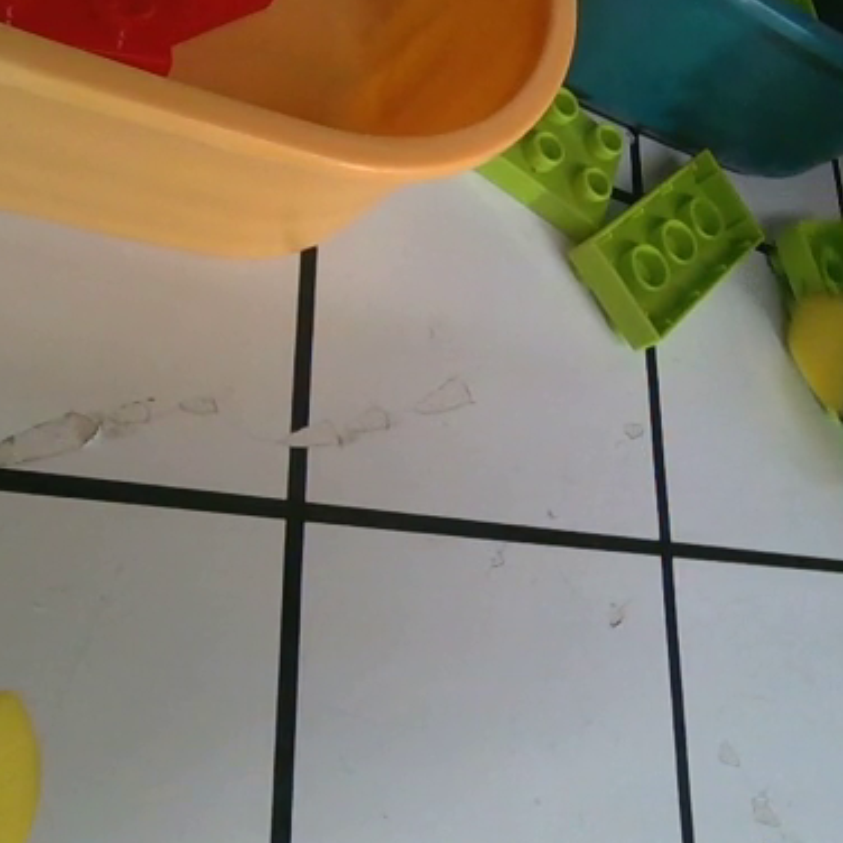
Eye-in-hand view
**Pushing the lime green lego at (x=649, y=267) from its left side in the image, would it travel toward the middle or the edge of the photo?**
the edge

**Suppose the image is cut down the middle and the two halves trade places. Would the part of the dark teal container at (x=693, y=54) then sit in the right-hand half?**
no

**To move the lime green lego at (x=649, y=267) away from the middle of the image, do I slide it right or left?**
right

